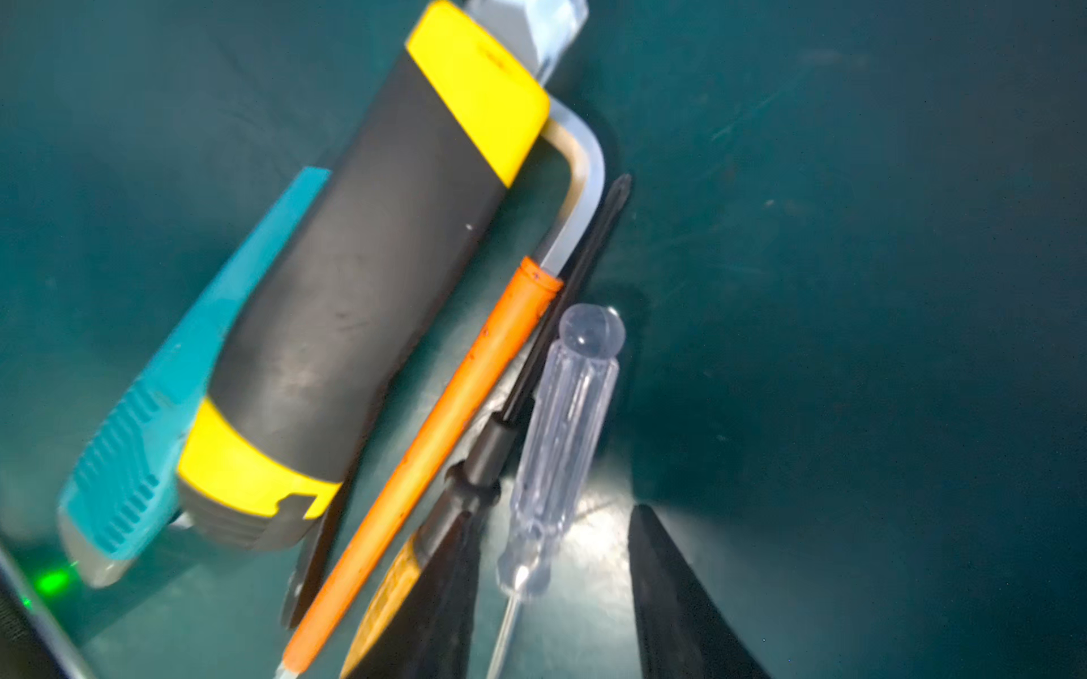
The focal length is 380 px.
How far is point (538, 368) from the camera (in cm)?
9.8
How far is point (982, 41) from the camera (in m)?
0.071
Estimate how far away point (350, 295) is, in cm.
8.2
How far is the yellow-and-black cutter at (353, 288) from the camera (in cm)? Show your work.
Actual span ≈ 13.3 cm
Edge pixels: (210, 537), (496, 40)
Span in pixels = sqrt((496 - 210)^2 + (537 - 40)^2) = 573 px
Depth = focal length * actual span / span in pixels = 380 * 13.3 / 573 = 8.8 cm
